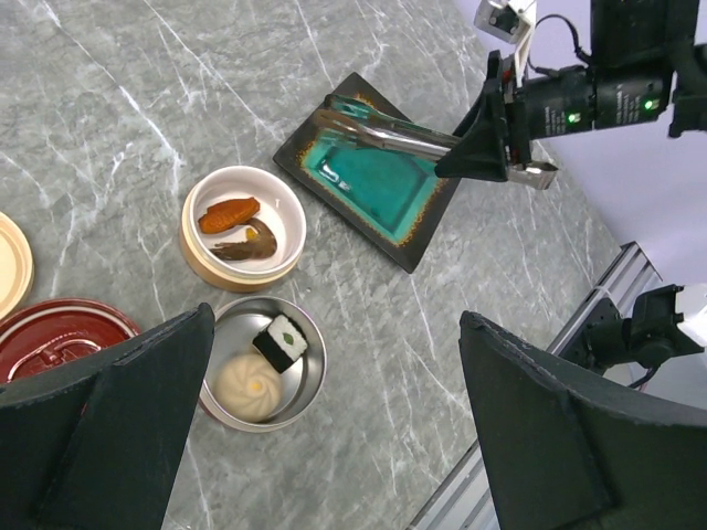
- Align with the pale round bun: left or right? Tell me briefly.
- Left, no doubt.
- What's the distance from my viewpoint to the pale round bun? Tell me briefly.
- 35.9 centimetres or so.
